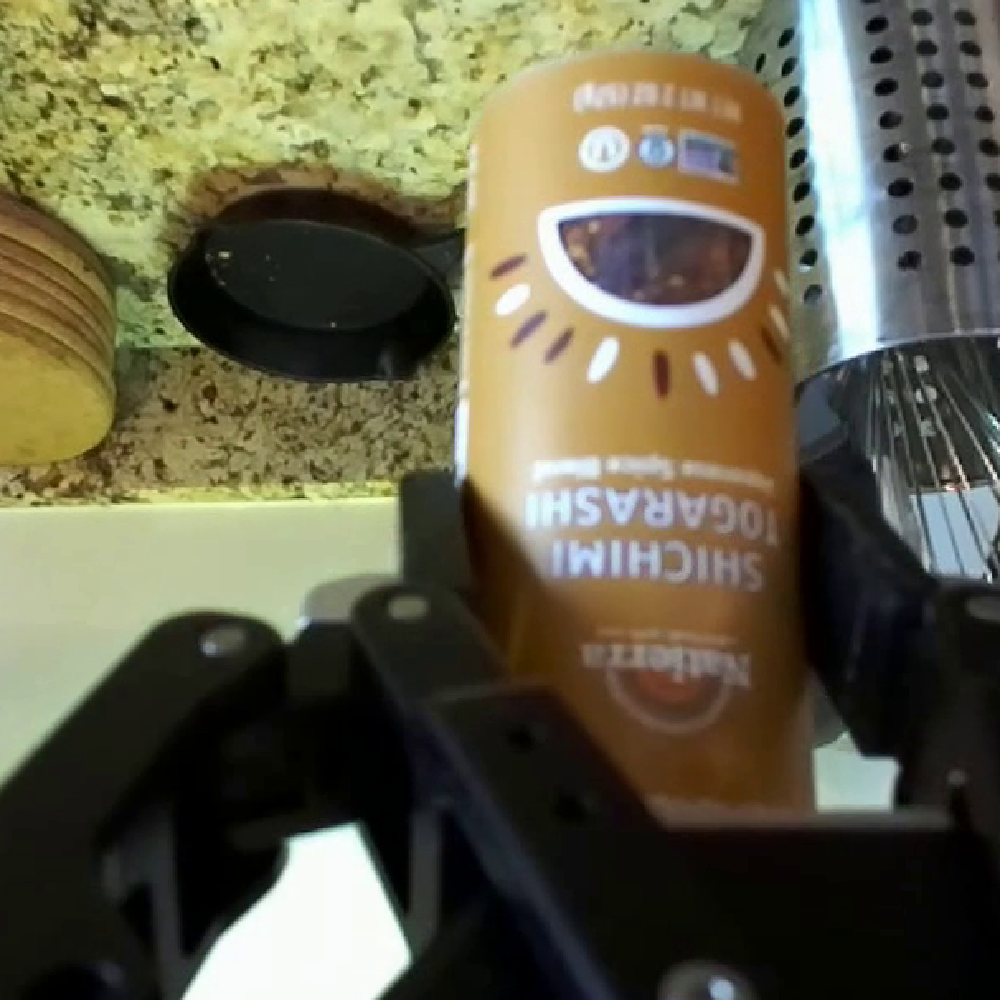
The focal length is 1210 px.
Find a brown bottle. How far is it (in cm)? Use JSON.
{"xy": [627, 375], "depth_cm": 15.0}
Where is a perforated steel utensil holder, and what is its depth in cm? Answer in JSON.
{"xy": [943, 254], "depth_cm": 39.4}
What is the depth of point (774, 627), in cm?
14.8
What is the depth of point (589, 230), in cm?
15.6
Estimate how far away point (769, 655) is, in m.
0.146
